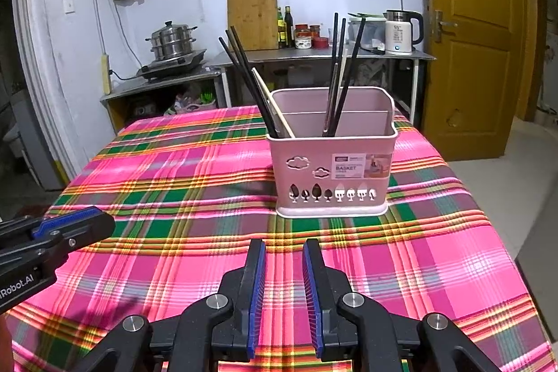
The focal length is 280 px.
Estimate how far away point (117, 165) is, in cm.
52.4
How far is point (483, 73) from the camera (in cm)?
128.8
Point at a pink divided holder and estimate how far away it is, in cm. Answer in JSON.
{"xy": [341, 174], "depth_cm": 31.5}
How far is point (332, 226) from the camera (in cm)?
33.3
